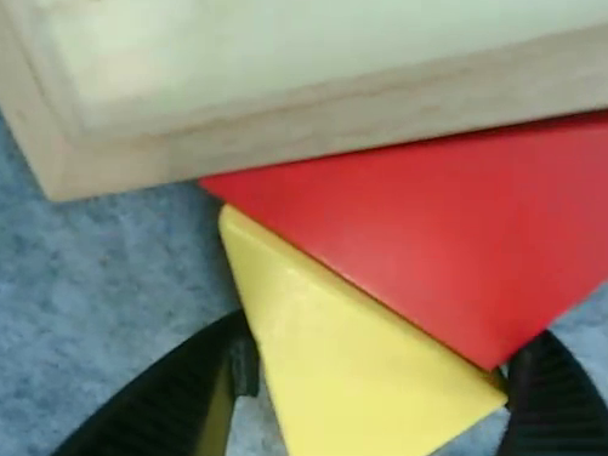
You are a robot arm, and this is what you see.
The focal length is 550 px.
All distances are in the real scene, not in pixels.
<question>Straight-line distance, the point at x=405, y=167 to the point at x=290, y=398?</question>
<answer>5.5 centimeters</answer>
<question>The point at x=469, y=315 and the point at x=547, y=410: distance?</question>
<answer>2.1 centimeters</answer>
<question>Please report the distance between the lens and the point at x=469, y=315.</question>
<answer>10.4 centimeters</answer>
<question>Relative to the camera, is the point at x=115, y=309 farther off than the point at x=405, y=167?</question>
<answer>yes</answer>
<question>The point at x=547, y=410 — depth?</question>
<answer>9.0 centimeters</answer>
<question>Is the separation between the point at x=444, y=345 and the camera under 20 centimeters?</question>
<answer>yes</answer>
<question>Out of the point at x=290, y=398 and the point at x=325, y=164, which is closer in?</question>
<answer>the point at x=325, y=164</answer>
